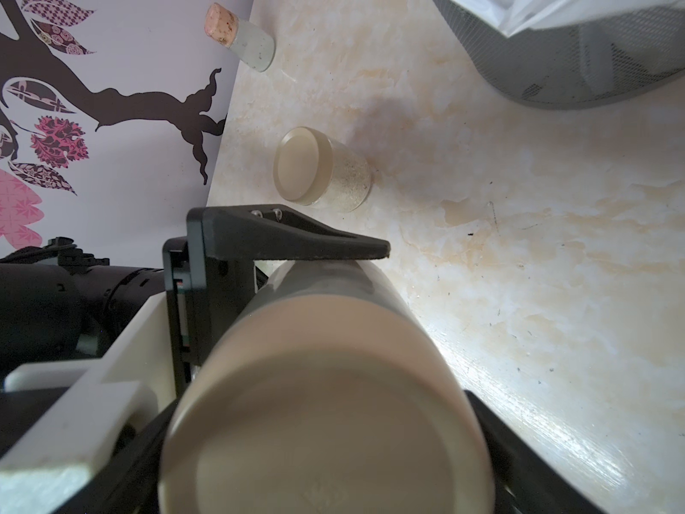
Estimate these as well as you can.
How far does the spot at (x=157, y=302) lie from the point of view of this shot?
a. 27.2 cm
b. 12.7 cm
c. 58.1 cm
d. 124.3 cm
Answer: b
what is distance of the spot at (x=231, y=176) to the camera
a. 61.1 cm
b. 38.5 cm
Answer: a
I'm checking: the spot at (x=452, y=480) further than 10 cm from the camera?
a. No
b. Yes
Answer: a
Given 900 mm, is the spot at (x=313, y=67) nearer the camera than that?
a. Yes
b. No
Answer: a
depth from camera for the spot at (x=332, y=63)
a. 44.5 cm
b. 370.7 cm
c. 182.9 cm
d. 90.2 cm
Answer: a
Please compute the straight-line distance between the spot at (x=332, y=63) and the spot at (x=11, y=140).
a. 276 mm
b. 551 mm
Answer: b
